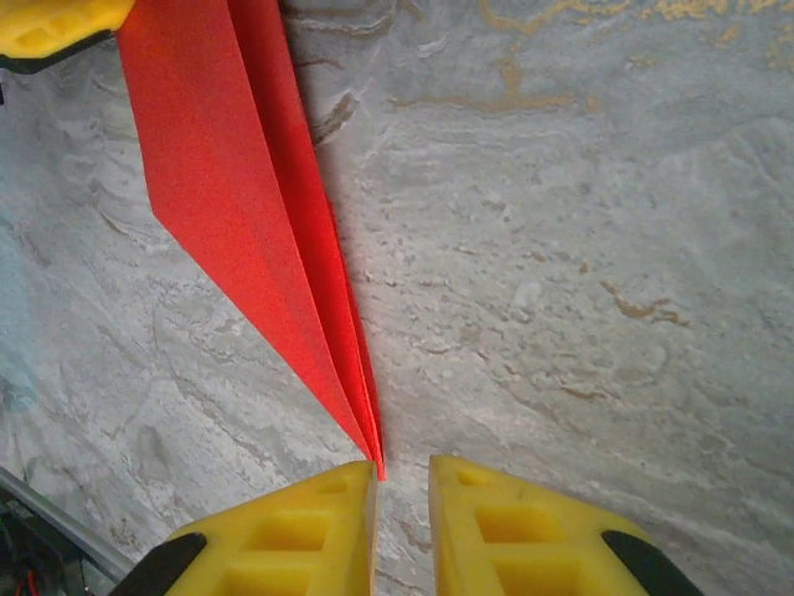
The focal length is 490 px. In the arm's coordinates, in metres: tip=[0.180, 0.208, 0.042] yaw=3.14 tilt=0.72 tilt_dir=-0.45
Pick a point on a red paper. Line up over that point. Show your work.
Red paper: at (230, 162)
Where the gripper would land: (480, 429)
Offset right in the image ≈ -0.085 m
Offset up in the image ≈ 0.070 m
Image right, in the arm's axes = (cos(yaw), sin(yaw)) = (cos(3.14), sin(3.14)) = (-1.000, 0.002)
Image up, in the arm's axes = (-sin(yaw), cos(yaw)) = (-0.002, -1.000)
Move = offset right · image right + offset up · image up = -0.085 · (-1.000, 0.002) + 0.070 · (-0.002, -1.000) = (0.085, -0.070) m
Goal = tip + move = (0.180, 0.208) + (0.085, -0.070) = (0.265, 0.138) m
Distance to move = √(0.085² + (-0.070)²) = 0.110 m
Lined up before the move (within 0.02 m)? 0.110 ≥ 0.02, so no
